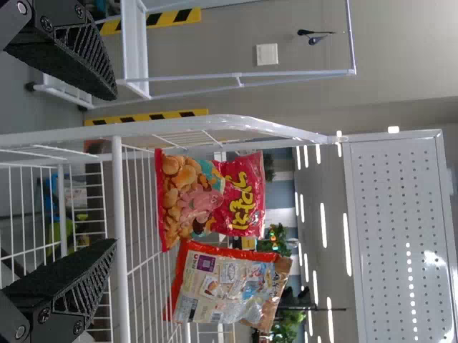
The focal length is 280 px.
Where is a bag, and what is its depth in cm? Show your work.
Position in the image: (223, 285)
Edges: (175, 280), (279, 295)
Size in the image = √((279 - 175)² + (295 - 280)²) = 105 px
Actual size ≈ 19.8 cm
Depth = focal length × actual size / size in the image = 280 × 19.8 / 105 = 52.8 cm
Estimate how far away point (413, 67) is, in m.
1.491
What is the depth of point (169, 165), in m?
0.475
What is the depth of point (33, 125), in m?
1.347
